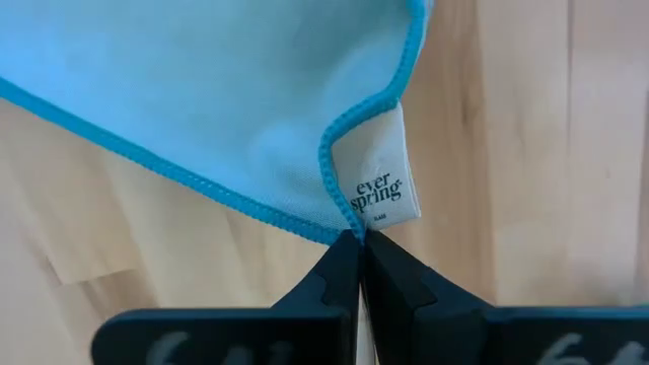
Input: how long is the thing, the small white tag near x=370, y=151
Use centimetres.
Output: 3.7cm
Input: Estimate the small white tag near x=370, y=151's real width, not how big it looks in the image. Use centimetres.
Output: 2.4cm
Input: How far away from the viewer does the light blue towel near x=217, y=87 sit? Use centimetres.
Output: 13.9cm
